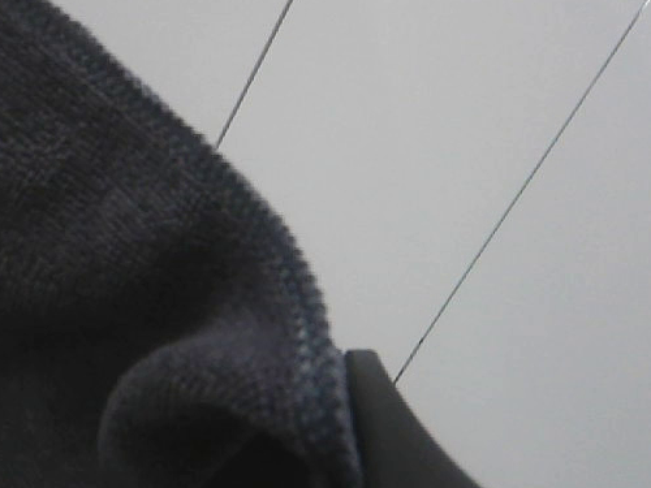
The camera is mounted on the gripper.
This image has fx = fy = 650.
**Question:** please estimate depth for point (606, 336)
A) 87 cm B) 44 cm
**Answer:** A

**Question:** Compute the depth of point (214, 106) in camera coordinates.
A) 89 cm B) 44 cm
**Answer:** A

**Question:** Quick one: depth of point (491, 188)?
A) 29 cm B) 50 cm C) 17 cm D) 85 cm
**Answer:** D

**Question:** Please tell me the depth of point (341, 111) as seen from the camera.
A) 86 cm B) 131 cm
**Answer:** A

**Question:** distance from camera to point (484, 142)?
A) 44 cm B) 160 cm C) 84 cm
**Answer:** C

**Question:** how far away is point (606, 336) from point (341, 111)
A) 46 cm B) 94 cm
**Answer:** A

